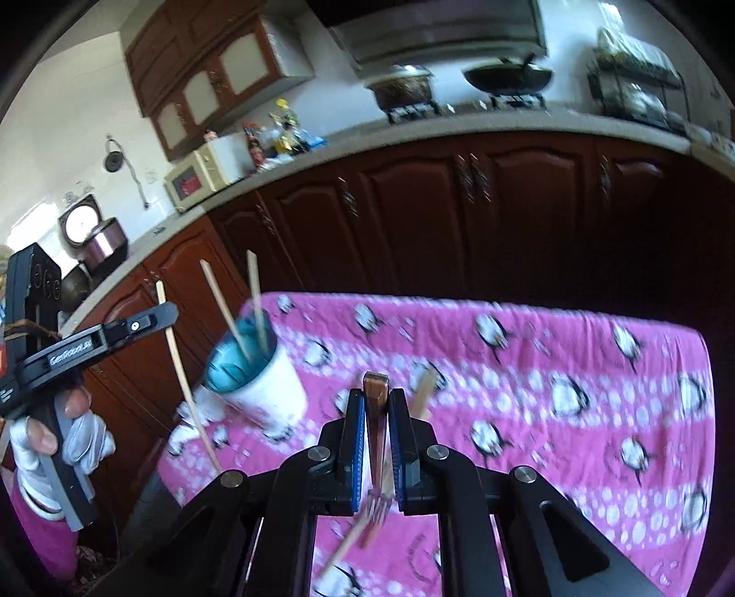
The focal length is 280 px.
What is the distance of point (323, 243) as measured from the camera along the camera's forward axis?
3.571ft

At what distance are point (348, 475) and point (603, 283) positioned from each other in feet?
3.54

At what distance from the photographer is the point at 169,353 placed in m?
1.04

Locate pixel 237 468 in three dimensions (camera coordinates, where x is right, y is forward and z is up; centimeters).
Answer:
(-19.3, 34.3, -20.7)

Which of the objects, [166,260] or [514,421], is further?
[166,260]

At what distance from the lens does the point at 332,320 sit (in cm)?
47.6

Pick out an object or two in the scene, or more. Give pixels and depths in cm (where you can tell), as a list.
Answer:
- cream microwave [198,177]: 120.1 cm
- wok [507,77]
- fork [375,441]: 12.1 cm
- pot [402,90]: 70.5 cm
- cup [257,381]: 31.0 cm

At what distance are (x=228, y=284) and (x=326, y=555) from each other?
4.549ft

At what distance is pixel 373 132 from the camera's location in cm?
70.9

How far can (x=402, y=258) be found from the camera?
1018mm

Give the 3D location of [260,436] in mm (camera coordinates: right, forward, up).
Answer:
(-164, 379, -165)

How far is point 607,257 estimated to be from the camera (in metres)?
0.68

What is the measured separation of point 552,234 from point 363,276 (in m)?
0.74

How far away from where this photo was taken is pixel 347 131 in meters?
1.18

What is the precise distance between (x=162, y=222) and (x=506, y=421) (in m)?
1.94

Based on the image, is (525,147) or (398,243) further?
(398,243)

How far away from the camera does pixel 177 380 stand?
107.8 centimetres

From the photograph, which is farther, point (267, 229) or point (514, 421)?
point (267, 229)
